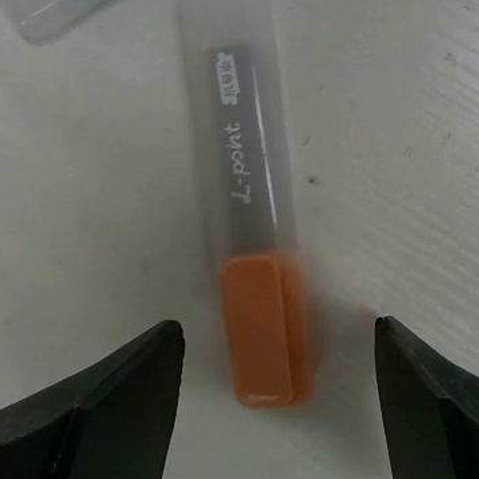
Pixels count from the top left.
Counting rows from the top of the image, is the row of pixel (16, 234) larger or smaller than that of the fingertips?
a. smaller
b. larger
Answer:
a. smaller
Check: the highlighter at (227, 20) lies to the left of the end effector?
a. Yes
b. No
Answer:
a. Yes
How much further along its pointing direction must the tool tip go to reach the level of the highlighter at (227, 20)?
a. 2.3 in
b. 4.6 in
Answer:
a. 2.3 in
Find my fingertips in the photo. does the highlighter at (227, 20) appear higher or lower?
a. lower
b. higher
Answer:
b. higher
